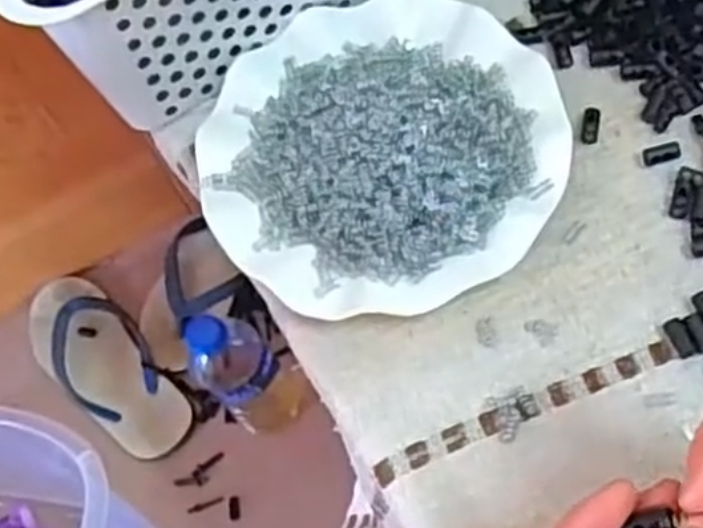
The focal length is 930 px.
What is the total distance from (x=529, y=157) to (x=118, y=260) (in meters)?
0.70

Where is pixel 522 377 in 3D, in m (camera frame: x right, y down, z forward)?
(0.080, 0.053, 0.430)

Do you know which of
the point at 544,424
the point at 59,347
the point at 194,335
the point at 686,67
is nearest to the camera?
the point at 544,424

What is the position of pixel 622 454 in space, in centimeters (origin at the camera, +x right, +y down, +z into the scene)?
(12.1, 8.5, 40.4)

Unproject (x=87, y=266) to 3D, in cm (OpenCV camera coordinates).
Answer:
(-29.3, 0.3, 107.5)

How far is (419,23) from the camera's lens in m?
0.51

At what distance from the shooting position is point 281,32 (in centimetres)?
51.3

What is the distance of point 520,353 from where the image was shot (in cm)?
43.6

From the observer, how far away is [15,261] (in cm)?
105.2

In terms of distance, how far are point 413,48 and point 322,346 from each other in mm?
172

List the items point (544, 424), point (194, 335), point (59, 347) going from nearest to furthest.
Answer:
point (544, 424)
point (194, 335)
point (59, 347)

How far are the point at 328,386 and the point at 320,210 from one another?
0.09 metres

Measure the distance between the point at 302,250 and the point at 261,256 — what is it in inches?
0.79

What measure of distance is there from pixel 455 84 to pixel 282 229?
0.11 m

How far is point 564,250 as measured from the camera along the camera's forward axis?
45.5 centimetres

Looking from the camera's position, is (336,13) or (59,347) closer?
(336,13)

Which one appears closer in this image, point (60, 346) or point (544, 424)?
point (544, 424)

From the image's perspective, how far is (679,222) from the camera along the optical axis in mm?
448

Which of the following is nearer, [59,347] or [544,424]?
[544,424]

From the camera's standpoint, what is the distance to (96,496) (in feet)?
2.33

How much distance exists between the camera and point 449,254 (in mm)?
440

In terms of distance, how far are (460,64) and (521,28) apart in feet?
0.18

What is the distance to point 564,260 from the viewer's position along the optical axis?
0.45m
